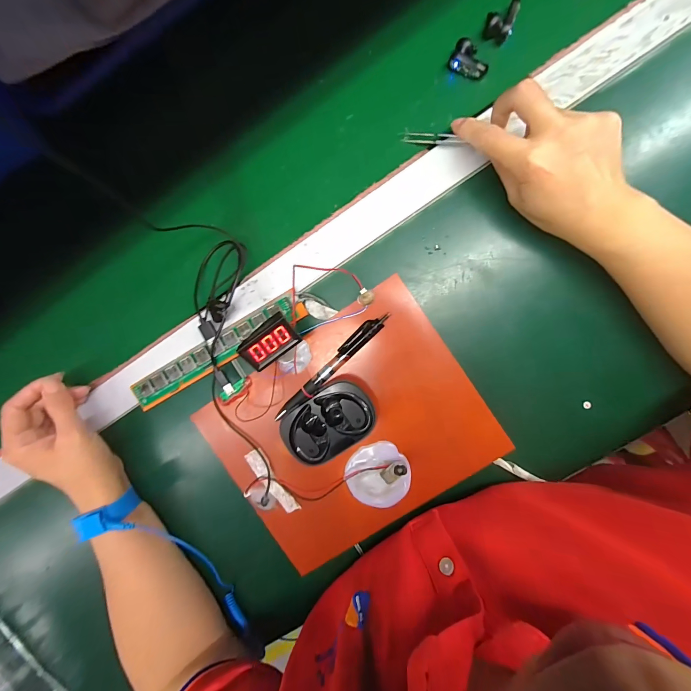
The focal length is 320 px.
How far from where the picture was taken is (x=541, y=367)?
1.037ft

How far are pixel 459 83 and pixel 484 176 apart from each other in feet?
0.302

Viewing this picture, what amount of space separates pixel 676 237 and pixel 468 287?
0.507ft

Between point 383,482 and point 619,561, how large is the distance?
0.170 m

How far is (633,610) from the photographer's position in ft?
0.594

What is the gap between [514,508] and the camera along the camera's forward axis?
0.264 metres

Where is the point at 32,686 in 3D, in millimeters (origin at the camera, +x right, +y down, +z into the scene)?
(-340, 370, 347)

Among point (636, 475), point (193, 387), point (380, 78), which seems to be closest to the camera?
point (636, 475)

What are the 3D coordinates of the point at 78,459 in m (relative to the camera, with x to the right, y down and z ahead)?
(-0.251, 0.107, 0.300)

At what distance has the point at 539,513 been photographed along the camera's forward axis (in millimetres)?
251

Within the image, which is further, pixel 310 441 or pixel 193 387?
pixel 193 387

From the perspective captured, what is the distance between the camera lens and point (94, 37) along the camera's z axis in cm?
28.5

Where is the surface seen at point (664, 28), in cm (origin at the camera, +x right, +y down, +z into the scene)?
(27.5, -27.4, 27.5)

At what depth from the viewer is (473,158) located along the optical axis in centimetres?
29.0

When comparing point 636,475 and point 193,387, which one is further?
point 193,387

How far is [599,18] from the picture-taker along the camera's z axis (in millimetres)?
282

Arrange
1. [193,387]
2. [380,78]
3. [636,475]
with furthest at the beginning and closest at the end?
[193,387]
[380,78]
[636,475]

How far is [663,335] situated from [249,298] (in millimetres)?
383

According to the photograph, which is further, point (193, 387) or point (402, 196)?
point (193, 387)

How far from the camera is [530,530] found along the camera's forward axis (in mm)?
244

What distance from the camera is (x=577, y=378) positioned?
0.310 meters

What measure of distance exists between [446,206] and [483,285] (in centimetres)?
8.4
